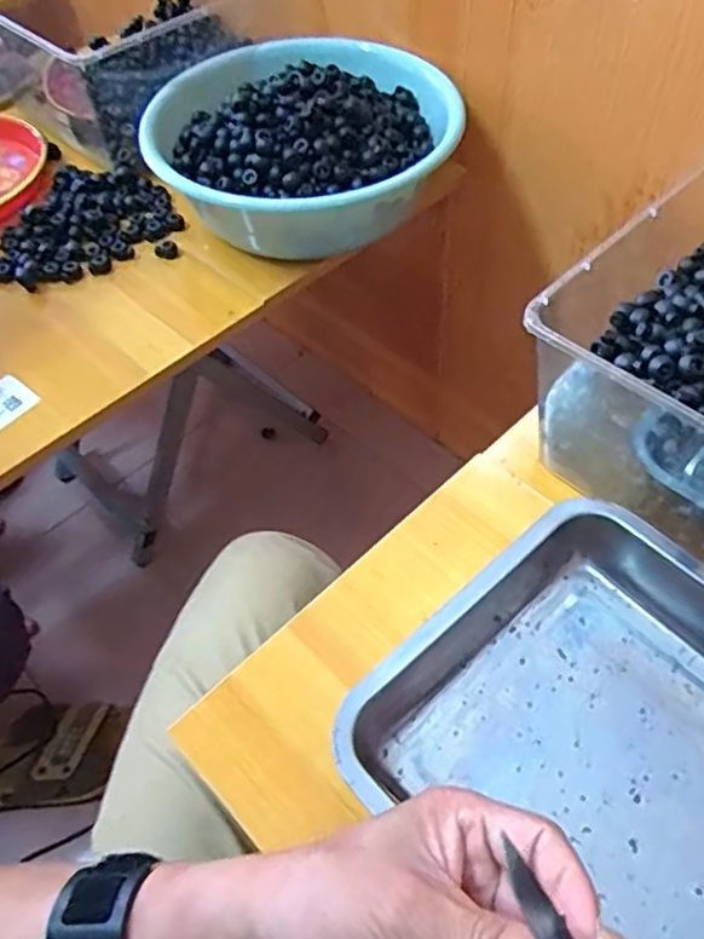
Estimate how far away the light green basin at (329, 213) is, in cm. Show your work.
Endpoints: (138, 132), (464, 132)
Physical span ≈ 32.2 cm
Span in pixels = 464 - 138 = 326 px
Focal length ≈ 730 px
Distance = focal length × physical span / span in pixels = 730 × 32.2 / 326 = 72.1 cm
